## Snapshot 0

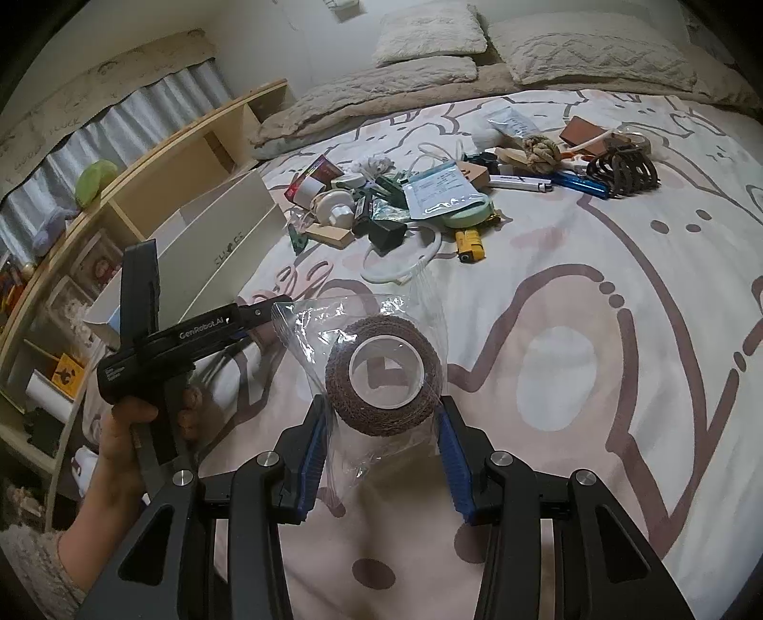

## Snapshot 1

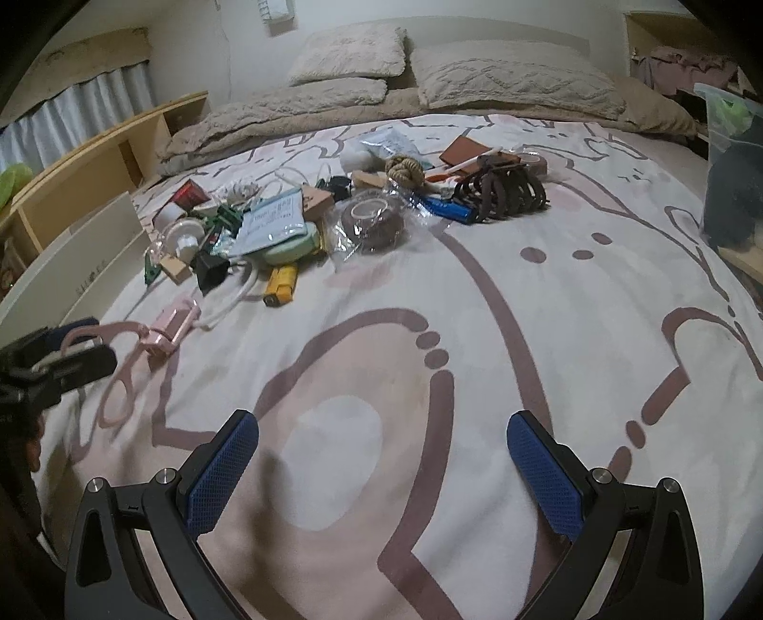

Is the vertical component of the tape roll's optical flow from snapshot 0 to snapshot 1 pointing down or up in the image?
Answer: Up.
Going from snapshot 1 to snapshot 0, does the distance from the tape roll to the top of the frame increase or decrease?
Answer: Increase.
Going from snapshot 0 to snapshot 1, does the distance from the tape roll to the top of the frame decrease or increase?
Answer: Decrease.
